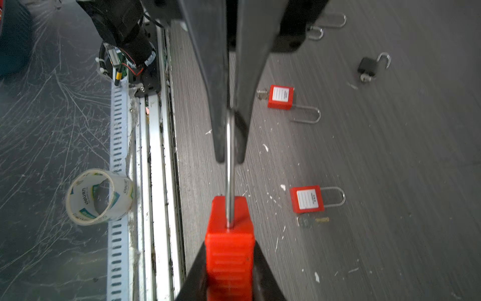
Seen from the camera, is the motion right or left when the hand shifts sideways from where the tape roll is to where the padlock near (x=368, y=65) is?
right
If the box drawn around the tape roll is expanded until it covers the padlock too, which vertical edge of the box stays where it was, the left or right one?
left
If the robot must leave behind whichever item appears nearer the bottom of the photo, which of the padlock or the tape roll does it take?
the padlock
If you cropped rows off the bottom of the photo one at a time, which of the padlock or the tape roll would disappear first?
the tape roll
